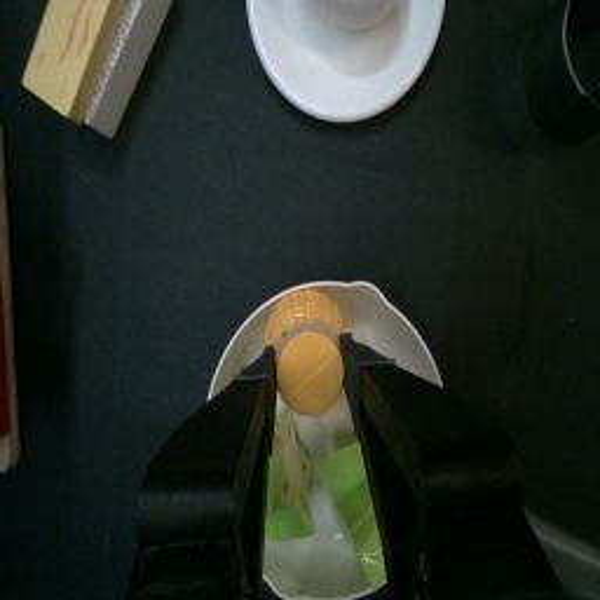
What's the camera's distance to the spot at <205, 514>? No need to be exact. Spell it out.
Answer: Seven centimetres.
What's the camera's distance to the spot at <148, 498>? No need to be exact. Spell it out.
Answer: Seven centimetres.
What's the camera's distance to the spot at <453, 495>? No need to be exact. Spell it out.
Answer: Seven centimetres.
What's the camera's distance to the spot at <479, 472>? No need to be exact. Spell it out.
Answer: Seven centimetres.
